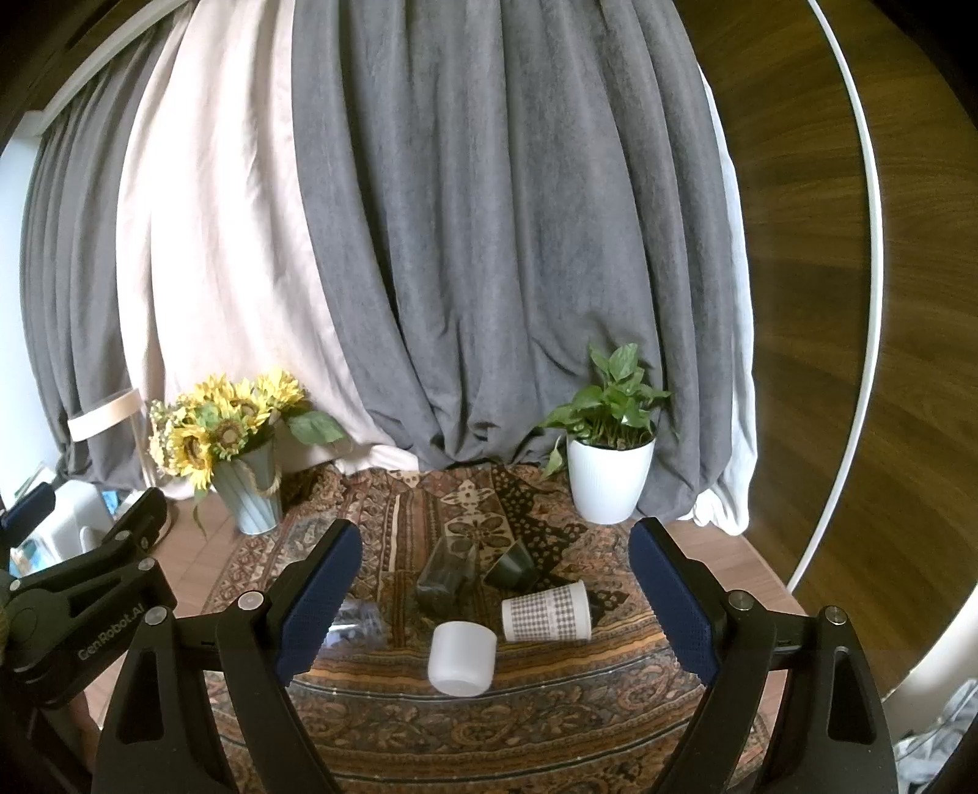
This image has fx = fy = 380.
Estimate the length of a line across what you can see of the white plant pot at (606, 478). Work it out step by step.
Actual size ≈ 12.1 cm
Edge pixels: (569, 481), (645, 481)
Size in the image = 645 - 569 = 76 px
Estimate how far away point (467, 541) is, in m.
0.498
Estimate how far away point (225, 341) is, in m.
0.555
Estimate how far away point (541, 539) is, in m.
0.566
